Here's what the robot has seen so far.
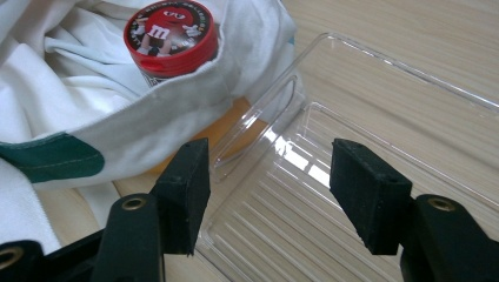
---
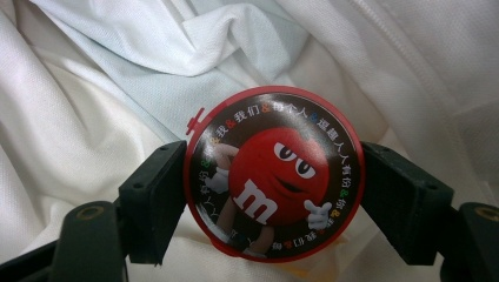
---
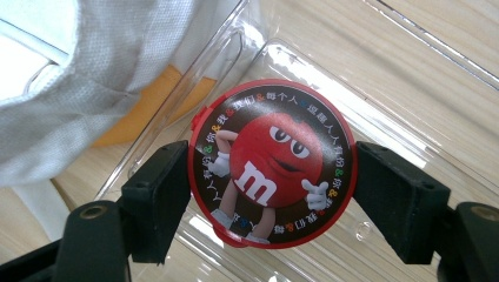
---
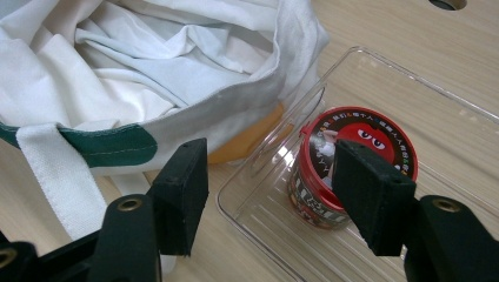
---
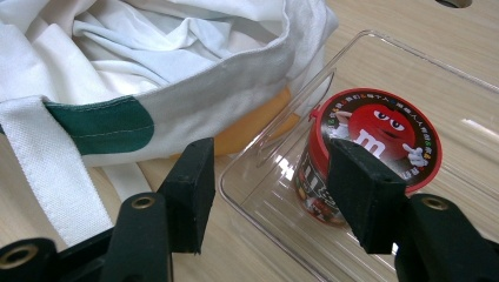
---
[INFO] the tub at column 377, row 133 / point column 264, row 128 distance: 79 mm
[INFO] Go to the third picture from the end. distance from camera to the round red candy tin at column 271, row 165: 77 mm
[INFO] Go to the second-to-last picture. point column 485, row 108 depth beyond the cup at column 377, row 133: 106 mm
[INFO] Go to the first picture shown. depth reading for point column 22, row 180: 132 mm
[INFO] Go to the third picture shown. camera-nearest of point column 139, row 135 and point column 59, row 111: Point column 59, row 111
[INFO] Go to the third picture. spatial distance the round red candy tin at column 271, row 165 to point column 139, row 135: 95 mm
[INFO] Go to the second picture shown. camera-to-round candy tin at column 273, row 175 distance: 76 mm
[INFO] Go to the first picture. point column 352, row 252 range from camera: 178 mm
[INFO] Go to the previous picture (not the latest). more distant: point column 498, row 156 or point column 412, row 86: Point column 412, row 86
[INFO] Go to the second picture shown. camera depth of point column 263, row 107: 75 mm
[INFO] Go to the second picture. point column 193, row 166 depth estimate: 77 mm
